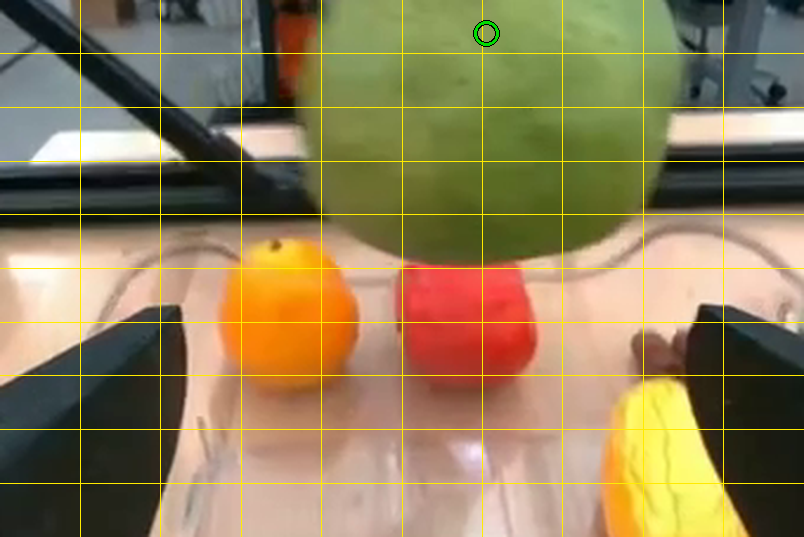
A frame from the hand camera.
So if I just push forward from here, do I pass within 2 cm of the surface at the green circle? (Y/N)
N
